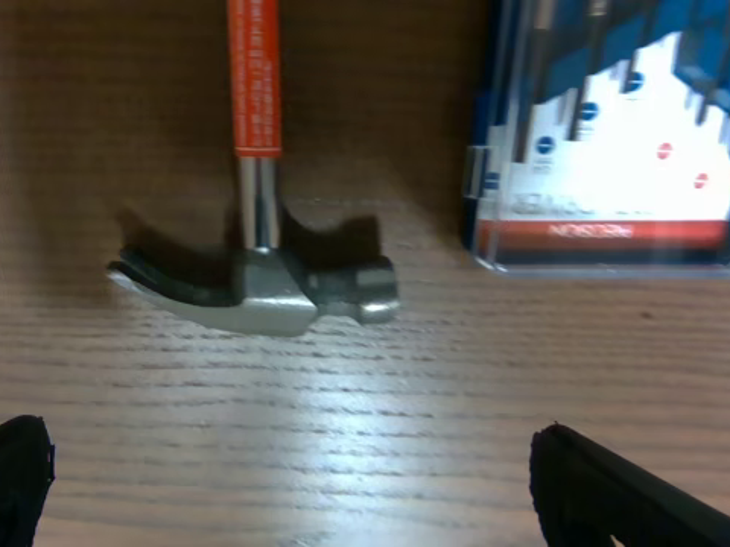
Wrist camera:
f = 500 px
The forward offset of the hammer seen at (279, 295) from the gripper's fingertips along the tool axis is 0.03 m.
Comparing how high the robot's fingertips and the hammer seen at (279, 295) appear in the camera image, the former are lower.
